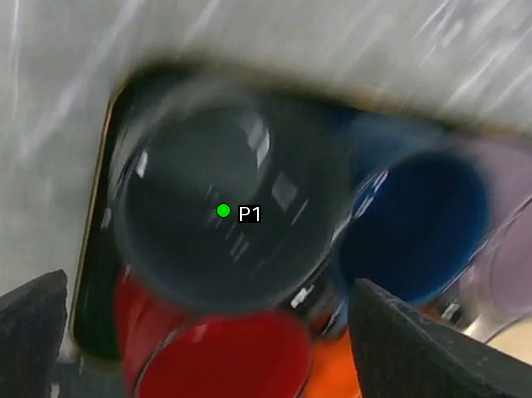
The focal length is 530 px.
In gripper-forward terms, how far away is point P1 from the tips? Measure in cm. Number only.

9.3

